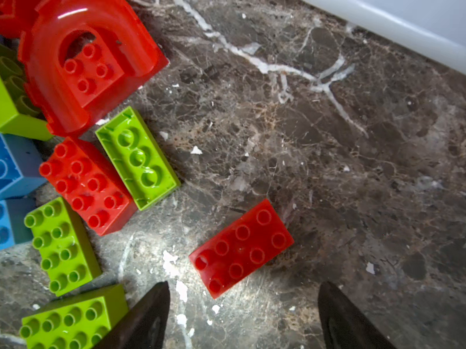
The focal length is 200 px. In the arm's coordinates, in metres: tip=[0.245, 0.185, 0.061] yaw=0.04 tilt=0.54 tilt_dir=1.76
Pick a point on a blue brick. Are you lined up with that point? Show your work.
Blue brick: at (16, 182)
Where the gripper would land: (244, 270)
Error right in the image ≈ -0.159 m
Error up in the image ≈ 0.052 m
Image right, in the arm's axes = (cos(yaw), sin(yaw)) = (cos(0.04), sin(0.04)) = (0.999, 0.040)
Image up, in the arm's axes = (-sin(yaw), cos(yaw)) = (-0.040, 0.999)
Move = error right · image right + error up · image up = -0.159 · (0.999, 0.040) + 0.052 · (-0.040, 0.999) = (-0.161, 0.046) m
Goal = tip + move = (0.245, 0.185) + (-0.161, 0.046) = (0.084, 0.231) m
Distance to move = √((-0.161)² + 0.046²) = 0.167 m
Lined up (within 0.02 m)? 0.167 ≥ 0.02, so no
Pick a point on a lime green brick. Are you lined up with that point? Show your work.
Lime green brick: at (70, 324)
Where the gripper would land: (244, 270)
Error right in the image ≈ -0.118 m
Error up in the image ≈ -0.038 m
Image right, in the arm's axes = (cos(yaw), sin(yaw)) = (cos(0.04), sin(0.04)) = (0.999, 0.040)
Image up, in the arm's axes = (-sin(yaw), cos(yaw)) = (-0.040, 0.999)
Move = error right · image right + error up · image up = -0.118 · (0.999, 0.040) + (-0.038) · (-0.040, 0.999) = (-0.116, -0.043) m
Goal = tip + move = (0.245, 0.185) + (-0.116, -0.043) = (0.129, 0.142) m
Distance to move = √((-0.116)² + (-0.043)²) = 0.124 m
Lined up (within 0.02 m)? 0.124 ≥ 0.02, so no
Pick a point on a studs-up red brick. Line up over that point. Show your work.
Studs-up red brick: at (255, 239)
Where the gripper would land: (244, 270)
Error right in the image ≈ 0.008 m
Error up in the image ≈ 0.018 m
Image right, in the arm's axes = (cos(yaw), sin(yaw)) = (cos(0.04), sin(0.04)) = (0.999, 0.040)
Image up, in the arm's axes = (-sin(yaw), cos(yaw)) = (-0.040, 0.999)
Move = error right · image right + error up · image up = 0.008 · (0.999, 0.040) + 0.018 · (-0.040, 0.999) = (0.007, 0.018) m
Goal = tip + move = (0.245, 0.185) + (0.007, 0.018) = (0.252, 0.203) m
Distance to move = √(0.007² + 0.018²) = 0.019 m
Lined up already (within 0.02 m)? 0.019 < 0.02, so yes
